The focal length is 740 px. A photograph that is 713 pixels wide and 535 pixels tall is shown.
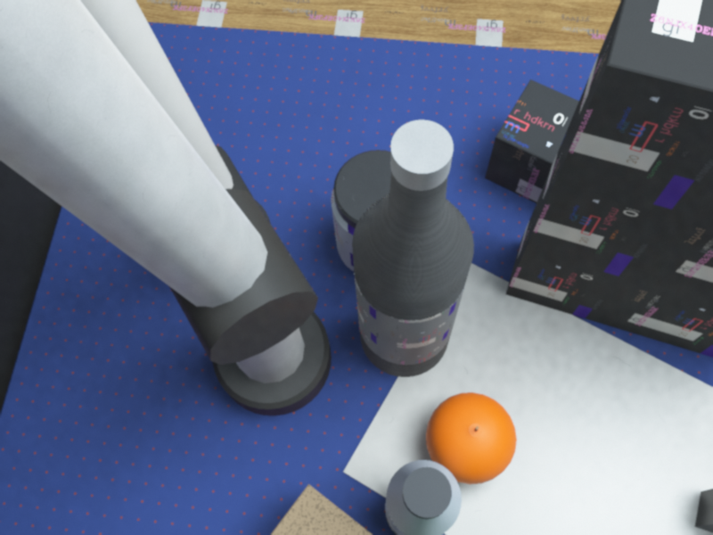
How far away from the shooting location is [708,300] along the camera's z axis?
20.90 inches

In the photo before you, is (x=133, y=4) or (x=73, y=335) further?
(x=73, y=335)

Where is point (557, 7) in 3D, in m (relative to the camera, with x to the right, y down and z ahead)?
(0.444, -0.574, 1.639)

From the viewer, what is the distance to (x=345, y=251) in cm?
62.6

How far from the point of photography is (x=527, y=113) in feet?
2.077

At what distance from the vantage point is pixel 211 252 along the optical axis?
354 mm

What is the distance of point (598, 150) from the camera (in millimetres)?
416

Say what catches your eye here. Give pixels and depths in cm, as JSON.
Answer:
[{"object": "bottle", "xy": [422, 499], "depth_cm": 45.3}]

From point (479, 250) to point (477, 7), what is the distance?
114.2cm

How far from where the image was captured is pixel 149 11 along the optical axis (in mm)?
1672

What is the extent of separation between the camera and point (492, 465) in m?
0.540

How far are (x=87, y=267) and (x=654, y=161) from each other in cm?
48.8

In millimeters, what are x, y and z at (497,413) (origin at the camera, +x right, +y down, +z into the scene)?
(105, 108, 550)

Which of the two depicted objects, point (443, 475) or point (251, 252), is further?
point (443, 475)

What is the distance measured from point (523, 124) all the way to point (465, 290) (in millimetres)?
150

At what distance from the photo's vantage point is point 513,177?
2.178 ft

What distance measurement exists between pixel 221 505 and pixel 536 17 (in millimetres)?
1374

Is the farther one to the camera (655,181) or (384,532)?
(384,532)
